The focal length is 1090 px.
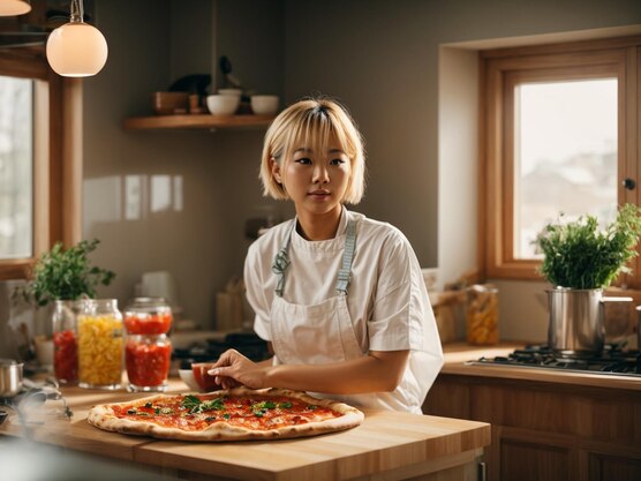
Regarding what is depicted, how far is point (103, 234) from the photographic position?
4.41m

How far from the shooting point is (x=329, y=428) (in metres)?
2.68

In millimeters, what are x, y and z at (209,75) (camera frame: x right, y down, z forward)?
(-463, -686, 4537)

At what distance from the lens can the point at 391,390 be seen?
3.06 metres

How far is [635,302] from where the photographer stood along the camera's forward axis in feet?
14.0

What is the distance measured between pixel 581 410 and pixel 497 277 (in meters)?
1.15

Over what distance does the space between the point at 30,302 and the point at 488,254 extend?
1947mm

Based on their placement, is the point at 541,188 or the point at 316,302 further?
the point at 541,188

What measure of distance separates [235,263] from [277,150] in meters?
1.85

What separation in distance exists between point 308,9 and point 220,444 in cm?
273

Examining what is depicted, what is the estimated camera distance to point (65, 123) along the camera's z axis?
4.37 m

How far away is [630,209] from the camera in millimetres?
4028

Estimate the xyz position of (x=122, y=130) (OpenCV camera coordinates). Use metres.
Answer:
(-0.81, -0.45, 4.49)

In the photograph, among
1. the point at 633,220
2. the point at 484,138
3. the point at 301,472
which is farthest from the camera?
the point at 484,138

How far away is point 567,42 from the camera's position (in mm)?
4475

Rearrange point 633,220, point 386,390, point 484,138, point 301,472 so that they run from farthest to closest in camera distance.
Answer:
point 484,138 → point 633,220 → point 386,390 → point 301,472

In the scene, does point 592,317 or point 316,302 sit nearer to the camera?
point 316,302

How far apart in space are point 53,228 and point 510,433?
1.95 metres

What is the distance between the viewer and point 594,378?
3612 millimetres

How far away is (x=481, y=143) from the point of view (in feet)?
15.7

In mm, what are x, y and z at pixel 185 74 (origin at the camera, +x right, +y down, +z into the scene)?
(-581, -712, 4676)

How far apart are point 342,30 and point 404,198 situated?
0.79m

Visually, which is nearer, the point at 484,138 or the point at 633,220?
the point at 633,220
